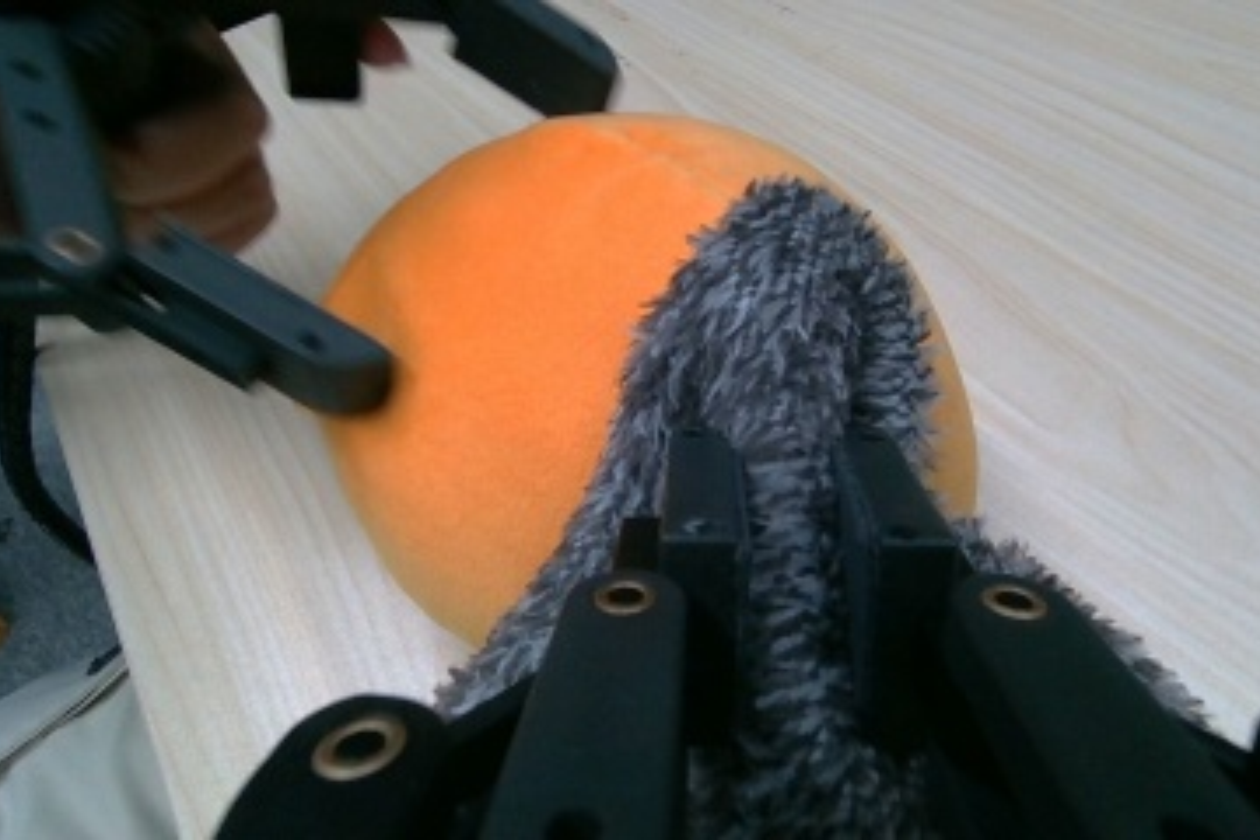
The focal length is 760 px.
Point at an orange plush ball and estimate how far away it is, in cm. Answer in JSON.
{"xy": [502, 281], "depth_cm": 13.2}
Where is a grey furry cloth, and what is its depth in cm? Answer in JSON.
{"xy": [778, 358], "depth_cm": 9.6}
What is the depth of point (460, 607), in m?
0.14
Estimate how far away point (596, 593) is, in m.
0.07
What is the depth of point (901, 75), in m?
0.32
